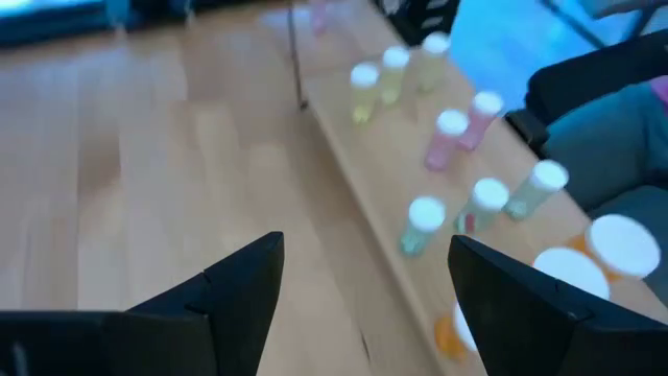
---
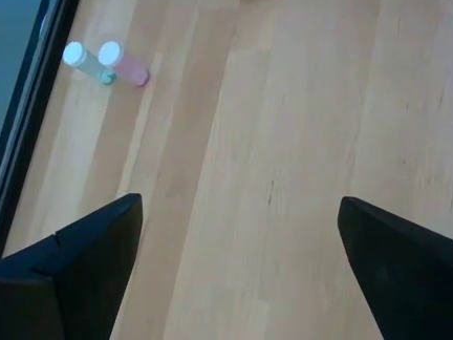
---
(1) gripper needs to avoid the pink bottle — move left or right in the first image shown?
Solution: left
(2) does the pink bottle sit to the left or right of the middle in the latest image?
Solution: left
